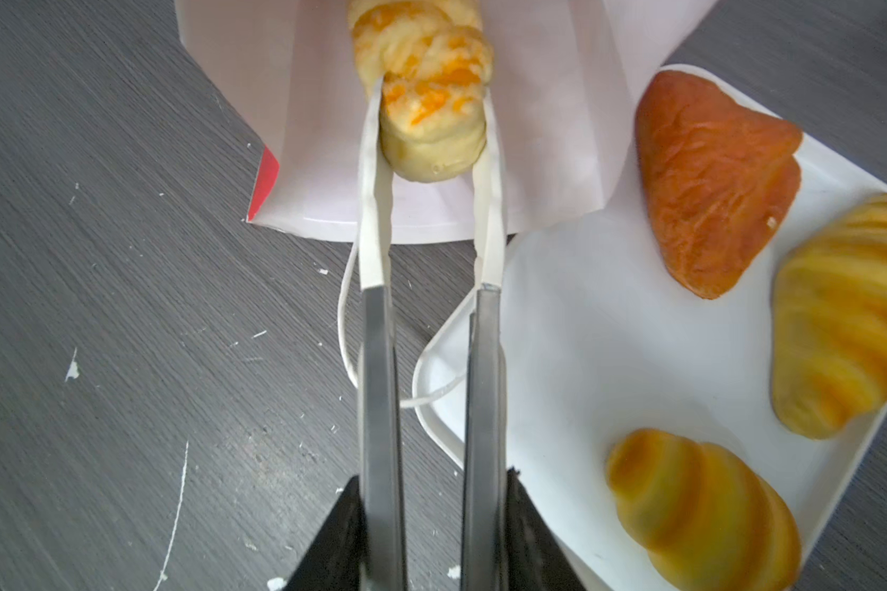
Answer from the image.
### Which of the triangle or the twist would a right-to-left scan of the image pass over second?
The twist.

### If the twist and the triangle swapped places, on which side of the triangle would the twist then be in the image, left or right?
Right.

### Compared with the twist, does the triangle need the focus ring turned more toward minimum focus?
No.

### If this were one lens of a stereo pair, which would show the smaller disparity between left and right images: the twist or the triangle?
The triangle.

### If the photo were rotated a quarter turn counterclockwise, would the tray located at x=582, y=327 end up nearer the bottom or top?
Top.

